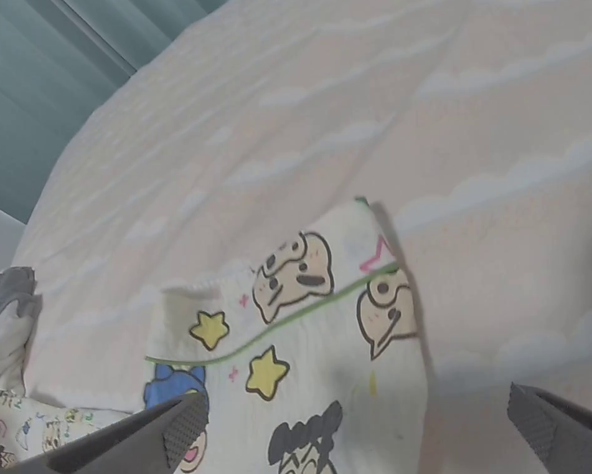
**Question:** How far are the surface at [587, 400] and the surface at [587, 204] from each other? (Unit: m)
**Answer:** Approximately 0.075 metres.

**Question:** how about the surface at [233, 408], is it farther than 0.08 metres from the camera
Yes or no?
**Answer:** yes

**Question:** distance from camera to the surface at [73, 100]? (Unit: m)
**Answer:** Close to 1.319 metres.

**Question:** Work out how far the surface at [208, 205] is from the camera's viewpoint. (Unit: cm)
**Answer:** Somewhere near 24.2 centimetres.

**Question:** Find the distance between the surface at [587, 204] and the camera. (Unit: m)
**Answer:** I'd estimate 0.096 metres.

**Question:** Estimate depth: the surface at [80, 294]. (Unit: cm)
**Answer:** Its depth is about 34.3 centimetres.

